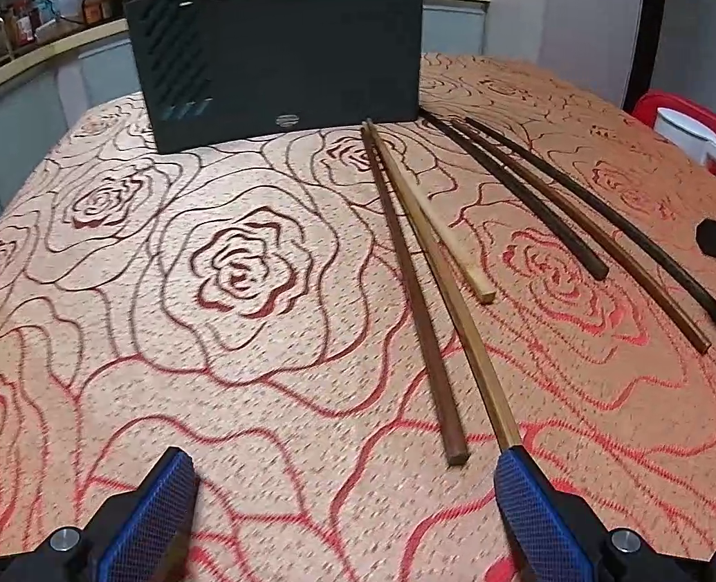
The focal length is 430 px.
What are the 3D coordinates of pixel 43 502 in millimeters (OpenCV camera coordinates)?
(-104, 66, 99)

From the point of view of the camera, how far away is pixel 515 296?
171 mm

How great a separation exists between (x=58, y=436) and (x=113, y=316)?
0.197 feet

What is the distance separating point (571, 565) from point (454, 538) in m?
0.04

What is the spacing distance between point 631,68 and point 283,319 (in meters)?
1.21

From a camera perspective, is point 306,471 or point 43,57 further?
point 43,57

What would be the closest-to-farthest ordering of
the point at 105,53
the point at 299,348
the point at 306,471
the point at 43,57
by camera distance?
1. the point at 306,471
2. the point at 299,348
3. the point at 43,57
4. the point at 105,53

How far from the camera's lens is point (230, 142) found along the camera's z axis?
29.9 centimetres

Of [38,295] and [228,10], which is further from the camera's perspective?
[228,10]

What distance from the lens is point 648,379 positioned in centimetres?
13.7

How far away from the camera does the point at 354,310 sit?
16.3 cm

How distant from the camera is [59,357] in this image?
0.478 ft

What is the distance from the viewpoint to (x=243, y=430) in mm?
125

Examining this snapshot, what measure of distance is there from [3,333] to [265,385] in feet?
0.48

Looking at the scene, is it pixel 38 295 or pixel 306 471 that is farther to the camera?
pixel 38 295

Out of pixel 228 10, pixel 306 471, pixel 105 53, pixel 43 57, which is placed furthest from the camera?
pixel 105 53

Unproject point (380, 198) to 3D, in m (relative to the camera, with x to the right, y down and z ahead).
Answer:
(0.012, -0.049, 0.225)

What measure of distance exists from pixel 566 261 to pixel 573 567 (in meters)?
0.15

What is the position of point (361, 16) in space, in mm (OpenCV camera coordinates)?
(4, -194, 255)

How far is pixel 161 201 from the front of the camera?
0.771 ft

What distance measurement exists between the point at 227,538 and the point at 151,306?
10.6 cm

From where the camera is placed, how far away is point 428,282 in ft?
0.58

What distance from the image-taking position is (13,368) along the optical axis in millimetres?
140
